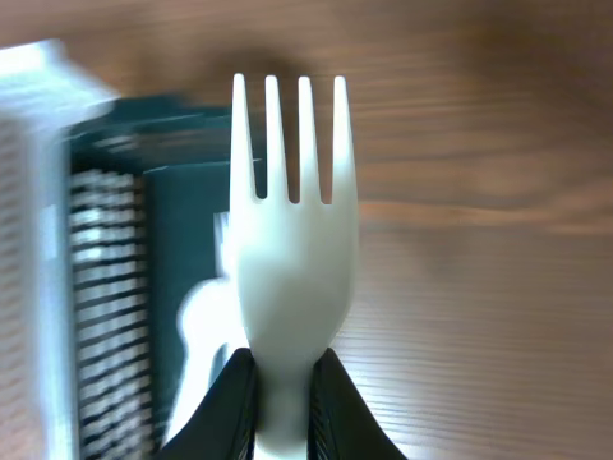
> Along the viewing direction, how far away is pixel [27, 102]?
It's 33.8 cm away.
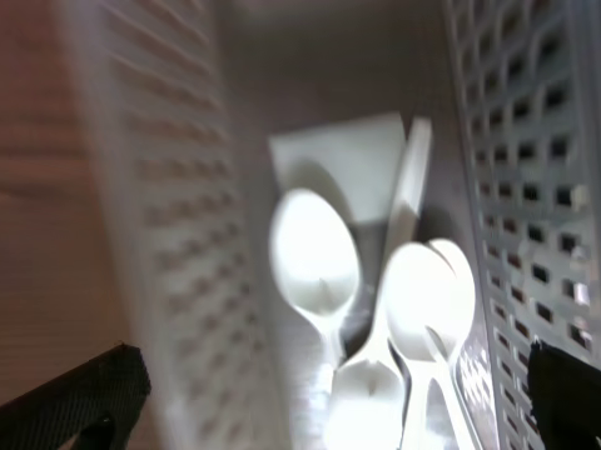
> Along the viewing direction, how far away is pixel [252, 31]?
It's 18.9 cm away.
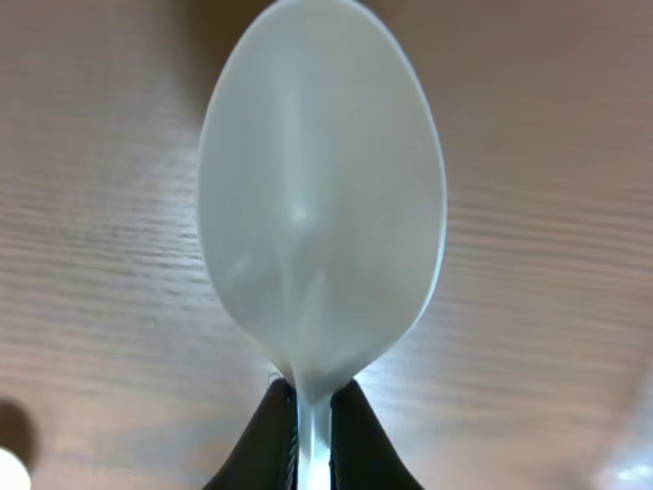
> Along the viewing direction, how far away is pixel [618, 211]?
It's 15.5 cm away.
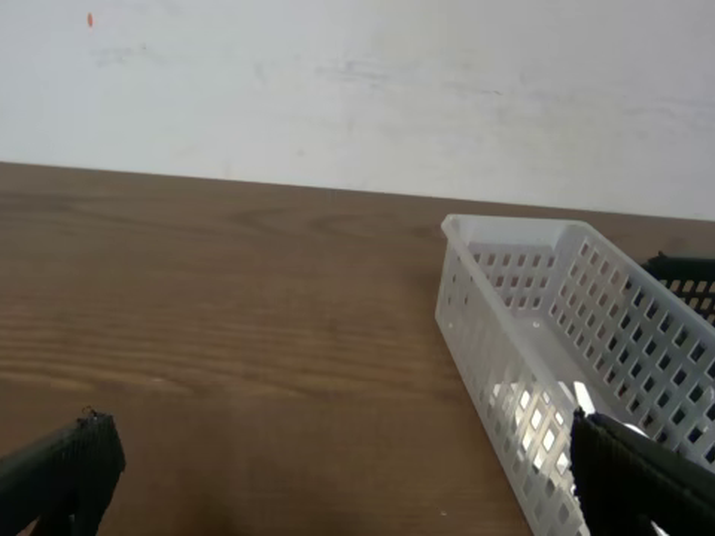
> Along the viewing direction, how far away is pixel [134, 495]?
It's 24.7 cm away.
